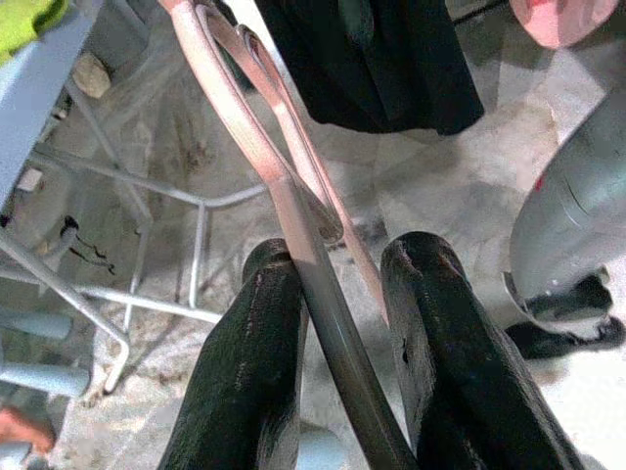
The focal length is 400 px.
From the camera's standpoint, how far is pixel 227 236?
46.74 inches

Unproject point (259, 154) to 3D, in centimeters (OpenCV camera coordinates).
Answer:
(-1.3, -1.9, 9.3)

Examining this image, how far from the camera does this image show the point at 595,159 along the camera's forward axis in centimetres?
26.8

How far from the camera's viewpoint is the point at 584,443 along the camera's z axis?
637mm

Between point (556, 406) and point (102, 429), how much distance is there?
3.537ft

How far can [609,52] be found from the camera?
0.953 meters

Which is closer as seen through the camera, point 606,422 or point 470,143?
point 606,422

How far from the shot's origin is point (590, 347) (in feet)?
2.266

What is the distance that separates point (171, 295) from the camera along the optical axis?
1.164m

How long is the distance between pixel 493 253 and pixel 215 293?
28.31 inches

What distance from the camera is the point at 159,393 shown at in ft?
3.365

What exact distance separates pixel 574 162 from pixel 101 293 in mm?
864

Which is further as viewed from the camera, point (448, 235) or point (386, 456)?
point (448, 235)

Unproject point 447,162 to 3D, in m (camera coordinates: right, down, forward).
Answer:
(0.330, -0.182, 0.994)

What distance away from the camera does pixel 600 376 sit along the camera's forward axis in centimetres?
66.9

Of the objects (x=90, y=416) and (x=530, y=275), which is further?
(x=90, y=416)

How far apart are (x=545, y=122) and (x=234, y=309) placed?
3.500ft

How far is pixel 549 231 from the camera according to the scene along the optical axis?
13.43 inches

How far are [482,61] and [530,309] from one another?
2.915 feet

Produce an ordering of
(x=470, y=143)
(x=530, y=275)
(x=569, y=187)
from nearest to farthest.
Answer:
(x=569, y=187)
(x=530, y=275)
(x=470, y=143)

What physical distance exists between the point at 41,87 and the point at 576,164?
0.510 m

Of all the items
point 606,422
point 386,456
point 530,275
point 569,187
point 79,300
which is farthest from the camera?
point 79,300

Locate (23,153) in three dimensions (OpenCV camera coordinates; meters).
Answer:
(-0.286, -0.079, 0.385)
